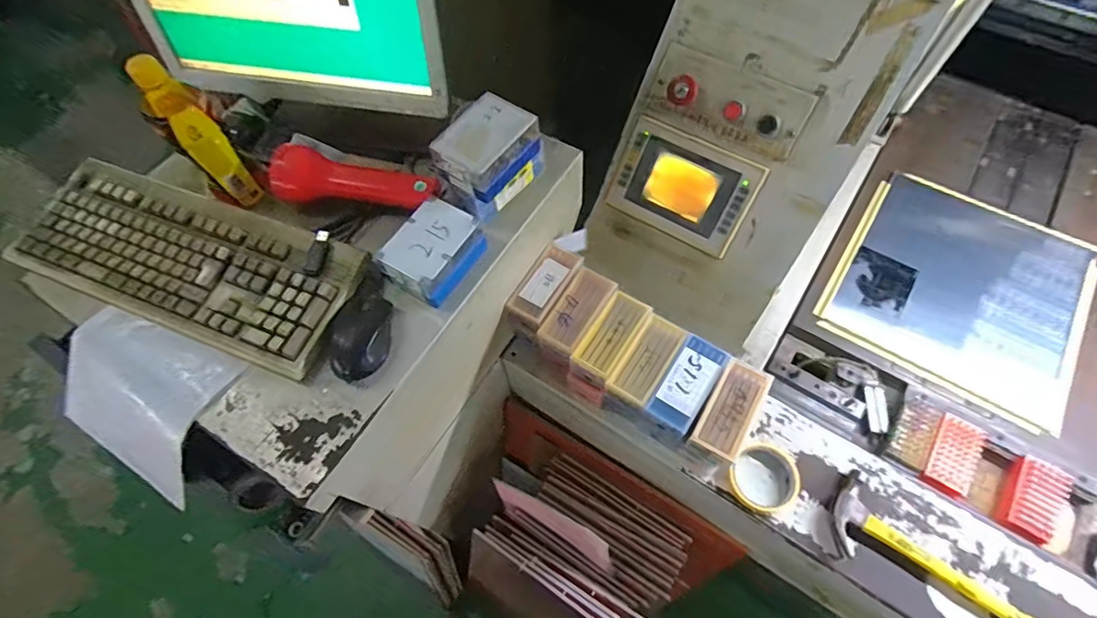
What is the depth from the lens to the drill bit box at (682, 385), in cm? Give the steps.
Opposite edges: (711, 343), (663, 425)
Physical size across the line of sight: about 12.2 cm
Apparent size = sqrt((711 - 663)^2 + (425 - 343)^2) = 95 px
Focal length: about 520 px
Depth = focal length * physical size / apparent size = 520 * 12.2 / 95 = 66.8 cm
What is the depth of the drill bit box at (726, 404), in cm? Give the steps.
Opposite edges: (753, 368), (711, 452)
Physical size across the line of sight: about 11.9 cm
Apparent size = sqrt((753 - 711)^2 + (452 - 368)^2) = 94 px
Depth = focal length * physical size / apparent size = 520 * 11.9 / 94 = 65.8 cm
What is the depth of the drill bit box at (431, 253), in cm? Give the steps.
Opposite edges: (468, 212), (402, 287)
Physical size across the line of sight: about 11.9 cm
Apparent size = sqrt((468 - 402)^2 + (287 - 212)^2) = 100 px
Depth = focal length * physical size / apparent size = 520 * 11.9 / 100 = 61.9 cm
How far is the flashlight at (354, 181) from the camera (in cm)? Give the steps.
Opposite edges: (272, 155), (436, 196)
Physical size across the line of sight: about 21.6 cm
Apparent size = sqrt((436 - 272)^2 + (196 - 155)^2) = 169 px
Depth = focal length * physical size / apparent size = 520 * 21.6 / 169 = 66.5 cm
